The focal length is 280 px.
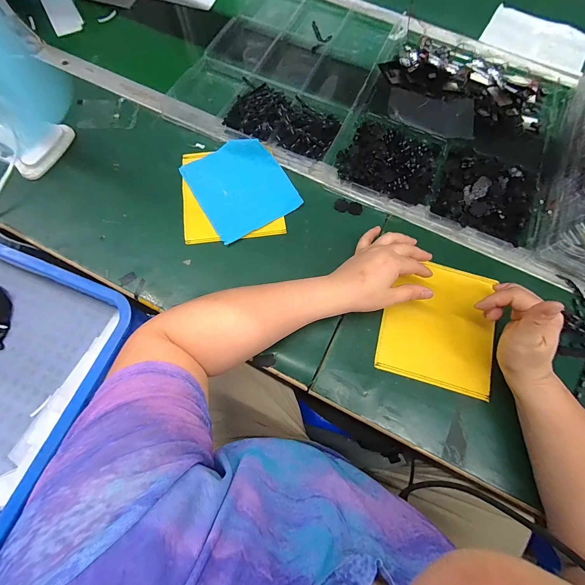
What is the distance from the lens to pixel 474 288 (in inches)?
15.99

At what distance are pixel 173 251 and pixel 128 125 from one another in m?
0.266

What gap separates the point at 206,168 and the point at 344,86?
33.7cm

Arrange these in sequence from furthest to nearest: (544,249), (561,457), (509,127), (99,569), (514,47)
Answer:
(514,47), (509,127), (544,249), (561,457), (99,569)

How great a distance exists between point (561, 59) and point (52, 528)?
103.4 cm

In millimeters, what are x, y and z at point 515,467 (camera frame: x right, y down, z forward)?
(269, 212, 343)

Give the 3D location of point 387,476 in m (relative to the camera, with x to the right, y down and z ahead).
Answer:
(0.190, 0.370, 0.569)

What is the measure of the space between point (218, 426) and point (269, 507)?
30.2cm

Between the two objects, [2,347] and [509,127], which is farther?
[2,347]

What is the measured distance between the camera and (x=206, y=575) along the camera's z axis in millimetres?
139

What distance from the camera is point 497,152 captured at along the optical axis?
0.498 meters

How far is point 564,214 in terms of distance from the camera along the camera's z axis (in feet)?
1.333

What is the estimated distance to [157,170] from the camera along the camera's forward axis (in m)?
0.470

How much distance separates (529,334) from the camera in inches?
11.31

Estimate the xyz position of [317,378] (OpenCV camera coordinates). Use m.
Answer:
(0.033, 0.113, 0.372)

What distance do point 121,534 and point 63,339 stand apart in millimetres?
586

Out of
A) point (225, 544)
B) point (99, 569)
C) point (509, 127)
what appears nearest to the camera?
point (99, 569)

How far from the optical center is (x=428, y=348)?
38.5 centimetres

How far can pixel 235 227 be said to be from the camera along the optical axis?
0.437 metres

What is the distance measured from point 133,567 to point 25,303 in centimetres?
69.3

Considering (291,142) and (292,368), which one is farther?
(291,142)

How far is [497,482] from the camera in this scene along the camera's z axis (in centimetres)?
33.6
